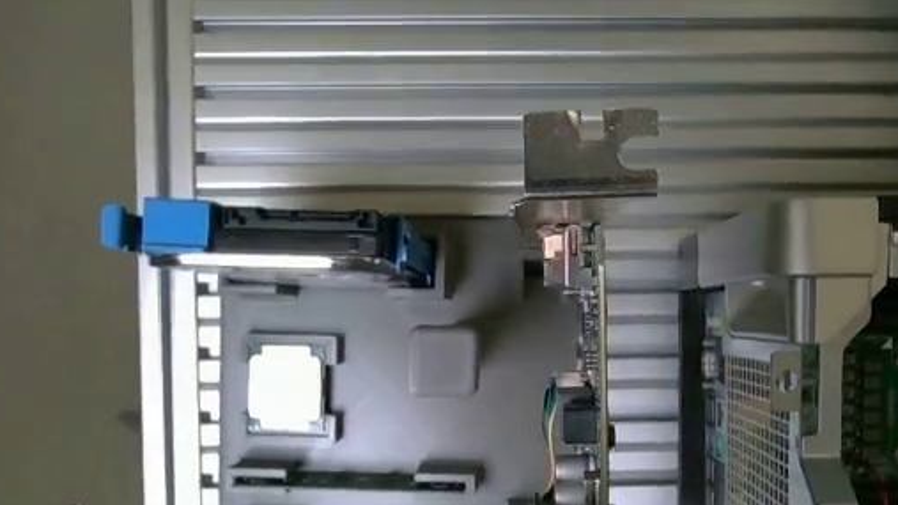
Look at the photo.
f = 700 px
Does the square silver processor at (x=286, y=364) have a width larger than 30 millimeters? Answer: yep
